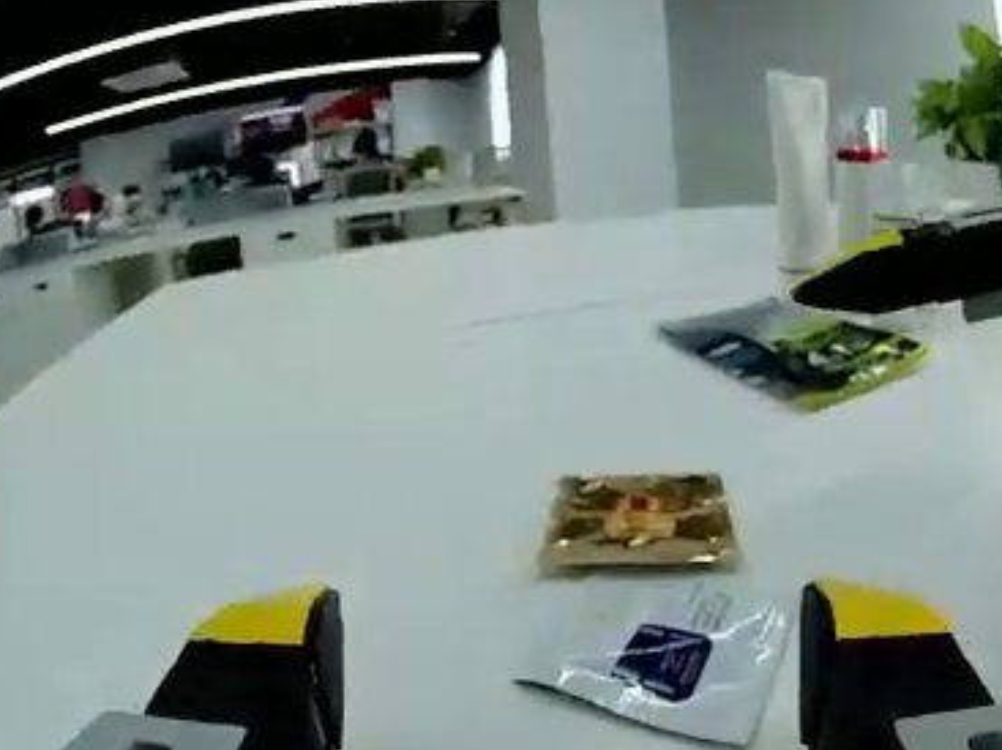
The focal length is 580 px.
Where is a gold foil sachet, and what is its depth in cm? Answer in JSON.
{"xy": [640, 519], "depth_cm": 19.1}
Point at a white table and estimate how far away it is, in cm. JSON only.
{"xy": [285, 432], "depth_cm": 28.1}
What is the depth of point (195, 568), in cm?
17.0
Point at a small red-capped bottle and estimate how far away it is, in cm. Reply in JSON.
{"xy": [858, 186], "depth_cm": 41.2}
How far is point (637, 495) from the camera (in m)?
0.206
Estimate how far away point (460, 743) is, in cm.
11.0
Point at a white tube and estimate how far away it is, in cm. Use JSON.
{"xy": [798, 173], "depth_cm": 39.9}
